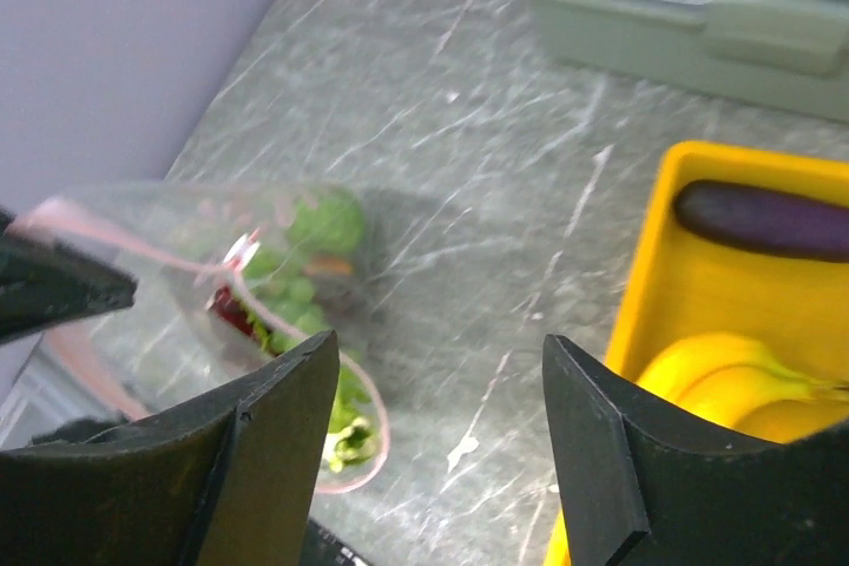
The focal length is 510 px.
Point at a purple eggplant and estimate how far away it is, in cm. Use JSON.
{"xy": [762, 221], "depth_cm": 37.5}
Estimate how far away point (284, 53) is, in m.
0.647
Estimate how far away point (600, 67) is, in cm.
49.8
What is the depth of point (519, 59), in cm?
53.6
